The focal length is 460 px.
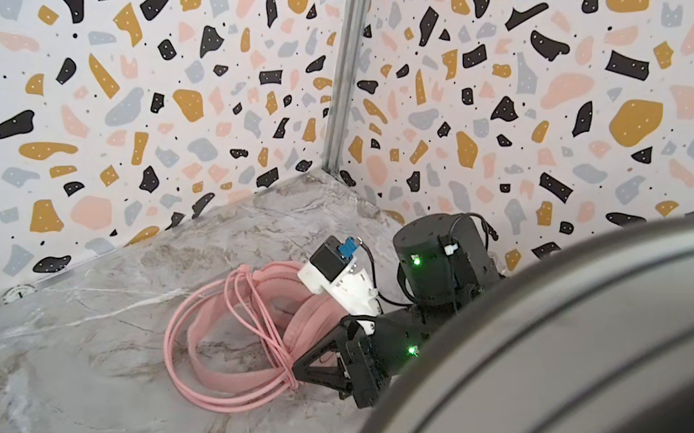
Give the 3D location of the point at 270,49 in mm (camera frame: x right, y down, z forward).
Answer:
(-130, -257, 769)

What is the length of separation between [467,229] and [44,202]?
1.811ft

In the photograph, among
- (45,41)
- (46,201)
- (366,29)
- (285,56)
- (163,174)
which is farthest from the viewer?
(366,29)

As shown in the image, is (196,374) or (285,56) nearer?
(196,374)

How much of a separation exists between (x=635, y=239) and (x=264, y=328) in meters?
0.527

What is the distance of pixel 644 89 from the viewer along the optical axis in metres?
0.634

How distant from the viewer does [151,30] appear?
60.8 centimetres

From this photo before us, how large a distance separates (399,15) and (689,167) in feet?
1.631

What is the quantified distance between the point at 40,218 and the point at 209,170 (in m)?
0.266

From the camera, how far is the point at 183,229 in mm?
761

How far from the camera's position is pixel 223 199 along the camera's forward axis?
0.850 meters

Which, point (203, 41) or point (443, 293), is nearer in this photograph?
point (443, 293)

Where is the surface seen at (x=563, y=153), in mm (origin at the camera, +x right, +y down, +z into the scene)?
(334, -89, 722)

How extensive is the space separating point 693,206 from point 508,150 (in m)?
0.262

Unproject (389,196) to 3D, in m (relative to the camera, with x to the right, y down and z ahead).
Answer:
(0.087, -0.036, 0.963)

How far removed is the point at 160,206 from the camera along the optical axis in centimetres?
75.0

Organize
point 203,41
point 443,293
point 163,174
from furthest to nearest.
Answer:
1. point 163,174
2. point 203,41
3. point 443,293

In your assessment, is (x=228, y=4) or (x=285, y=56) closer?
(x=228, y=4)

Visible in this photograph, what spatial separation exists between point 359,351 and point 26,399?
0.385 meters

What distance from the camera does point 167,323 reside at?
60.7 cm

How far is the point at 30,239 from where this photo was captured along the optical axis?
2.001ft

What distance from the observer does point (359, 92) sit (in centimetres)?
93.3

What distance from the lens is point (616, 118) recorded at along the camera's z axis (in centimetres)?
66.3
